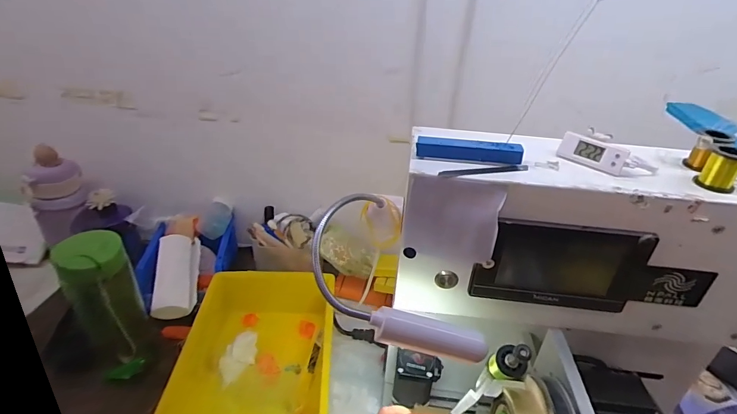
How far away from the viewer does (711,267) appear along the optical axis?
13.27 inches

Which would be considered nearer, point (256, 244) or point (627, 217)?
point (627, 217)

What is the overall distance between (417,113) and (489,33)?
141mm

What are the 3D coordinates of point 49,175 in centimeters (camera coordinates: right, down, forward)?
(-57.5, -5.6, 73.5)

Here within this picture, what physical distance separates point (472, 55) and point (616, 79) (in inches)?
8.04

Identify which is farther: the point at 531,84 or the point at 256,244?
the point at 256,244

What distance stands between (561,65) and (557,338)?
39.0cm

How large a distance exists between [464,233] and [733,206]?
19.9 centimetres

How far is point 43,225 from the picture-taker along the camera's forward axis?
72.7cm

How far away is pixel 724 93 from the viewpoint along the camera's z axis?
1.784ft

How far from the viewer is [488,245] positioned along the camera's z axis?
0.343m

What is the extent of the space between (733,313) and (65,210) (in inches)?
36.53

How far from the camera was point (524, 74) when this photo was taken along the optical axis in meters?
0.576

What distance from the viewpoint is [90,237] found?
470 mm

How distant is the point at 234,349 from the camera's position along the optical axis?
1.827 feet

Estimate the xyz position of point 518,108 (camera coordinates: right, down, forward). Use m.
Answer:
(0.220, -0.144, 0.598)

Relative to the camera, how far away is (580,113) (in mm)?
595

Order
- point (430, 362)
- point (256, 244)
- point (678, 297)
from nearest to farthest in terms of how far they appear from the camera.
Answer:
point (678, 297)
point (430, 362)
point (256, 244)

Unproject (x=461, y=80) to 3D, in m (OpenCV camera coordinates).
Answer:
(0.131, -0.178, 0.573)

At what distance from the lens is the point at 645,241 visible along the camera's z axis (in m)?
0.326

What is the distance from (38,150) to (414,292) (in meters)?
0.613

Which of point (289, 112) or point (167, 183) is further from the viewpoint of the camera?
point (167, 183)

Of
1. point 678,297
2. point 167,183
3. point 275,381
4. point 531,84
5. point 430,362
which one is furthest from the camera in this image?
point 167,183
